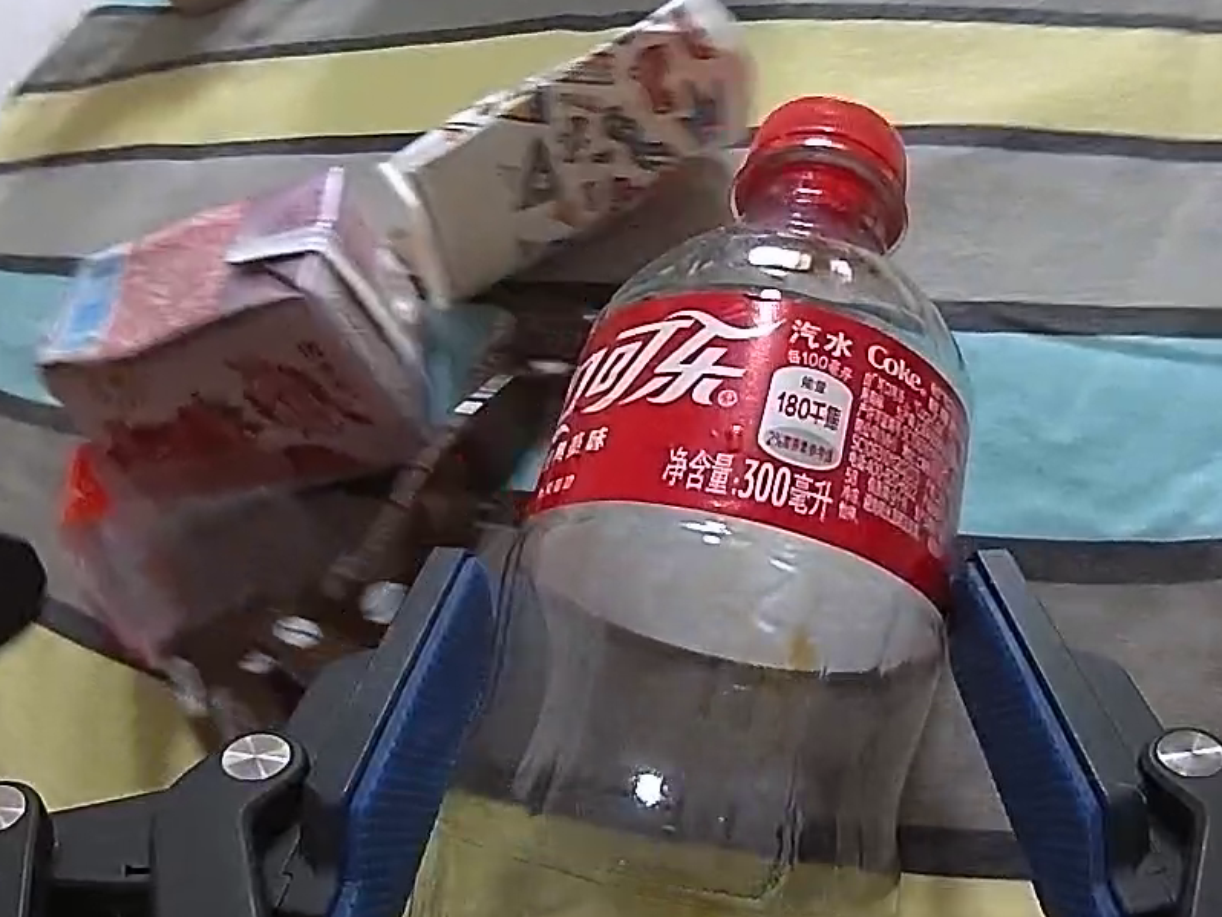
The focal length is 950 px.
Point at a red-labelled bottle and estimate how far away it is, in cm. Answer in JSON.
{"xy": [660, 879], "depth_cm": 8.8}
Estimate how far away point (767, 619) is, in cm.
9.9
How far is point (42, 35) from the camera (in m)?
1.16
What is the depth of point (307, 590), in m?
0.17
